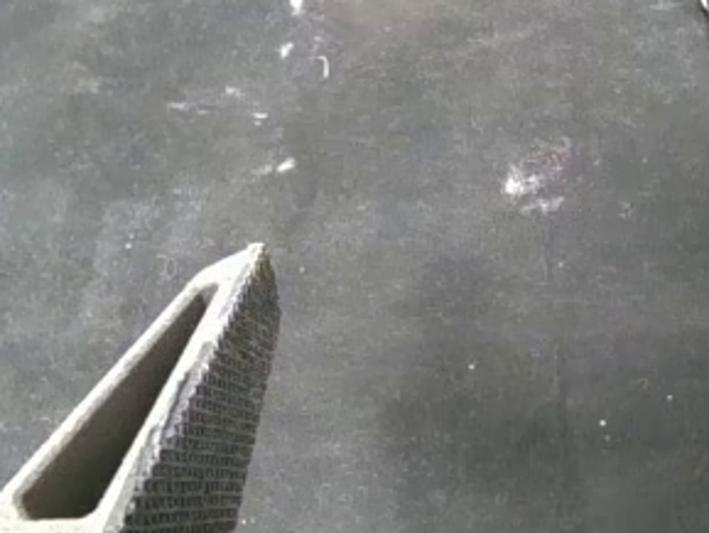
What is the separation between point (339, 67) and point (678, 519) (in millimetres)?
166

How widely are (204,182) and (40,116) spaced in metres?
0.06

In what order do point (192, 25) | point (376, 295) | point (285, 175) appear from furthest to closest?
point (192, 25), point (285, 175), point (376, 295)

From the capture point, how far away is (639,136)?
22.6 cm

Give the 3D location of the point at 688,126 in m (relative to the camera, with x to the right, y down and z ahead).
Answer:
(0.100, -0.042, 0.224)

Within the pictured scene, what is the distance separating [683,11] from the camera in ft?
0.79

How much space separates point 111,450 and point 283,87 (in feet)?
0.59

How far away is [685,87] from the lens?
23.0cm

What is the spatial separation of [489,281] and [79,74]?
14.8cm

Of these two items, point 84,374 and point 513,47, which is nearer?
point 84,374

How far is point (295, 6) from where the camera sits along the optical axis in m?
0.27

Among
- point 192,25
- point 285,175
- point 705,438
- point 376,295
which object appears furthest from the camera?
point 192,25

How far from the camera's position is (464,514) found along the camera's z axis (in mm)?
191

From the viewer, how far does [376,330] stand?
0.21 meters

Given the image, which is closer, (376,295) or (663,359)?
(663,359)

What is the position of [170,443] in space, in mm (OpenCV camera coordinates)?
(-20, 20, 93)

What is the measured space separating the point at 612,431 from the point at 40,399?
5.87 inches

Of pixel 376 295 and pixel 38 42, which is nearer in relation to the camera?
pixel 376 295

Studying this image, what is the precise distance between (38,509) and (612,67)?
0.21 metres

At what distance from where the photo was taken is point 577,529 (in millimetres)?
184

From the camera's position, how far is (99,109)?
263 millimetres

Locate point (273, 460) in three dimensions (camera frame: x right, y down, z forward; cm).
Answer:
(-1.9, 4.9, 20.6)

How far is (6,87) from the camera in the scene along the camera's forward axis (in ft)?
0.90
